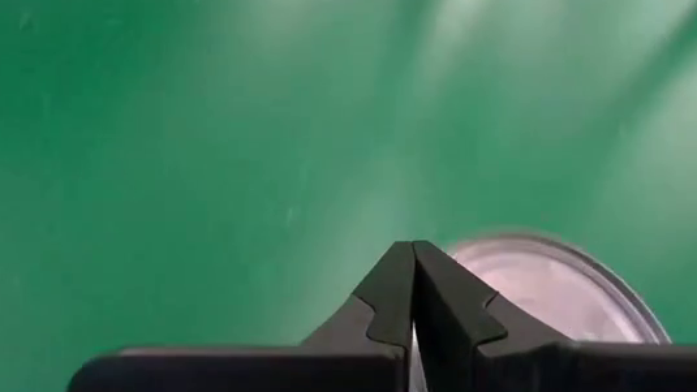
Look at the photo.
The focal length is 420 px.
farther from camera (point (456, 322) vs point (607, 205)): Point (607, 205).
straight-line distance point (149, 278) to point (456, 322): 115 mm.
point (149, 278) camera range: 144 mm.
